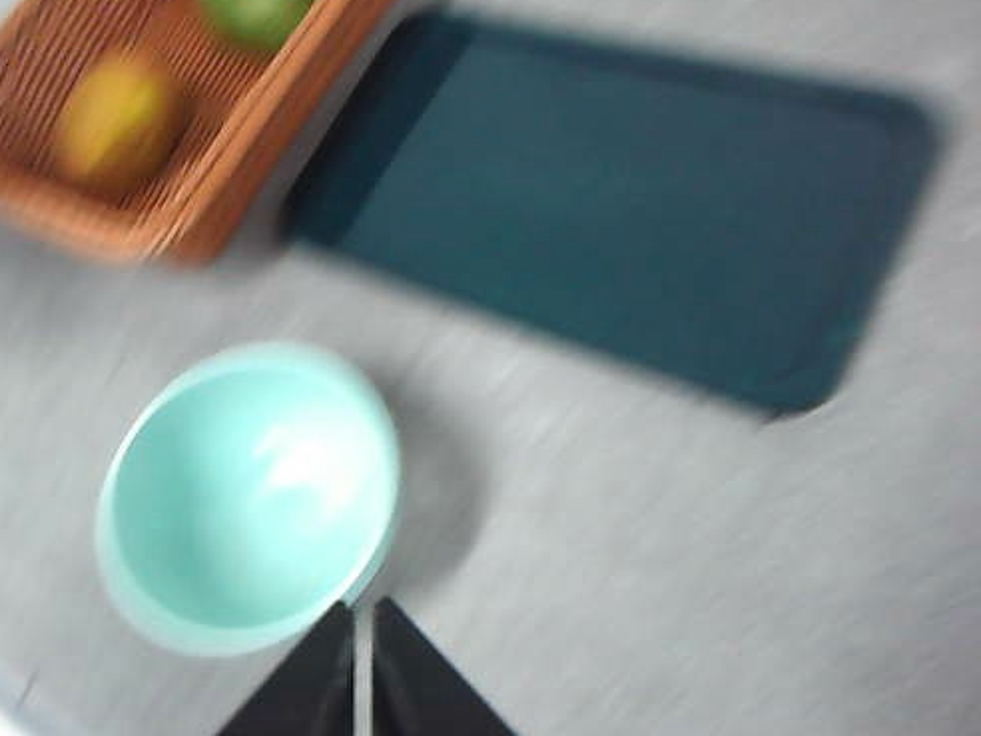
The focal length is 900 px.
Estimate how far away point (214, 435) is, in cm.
39.2
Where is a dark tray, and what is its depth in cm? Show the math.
Pixel: (623, 200)
Edges: (363, 83), (888, 274)
Apparent span = √((888 - 363)² + (274 - 83)²) = 559 px
True span ≈ 26.8 cm
Distance = focal length × true span / apparent span = 900 × 26.8 / 559 = 43.1 cm
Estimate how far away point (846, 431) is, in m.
0.339
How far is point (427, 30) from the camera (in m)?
0.482
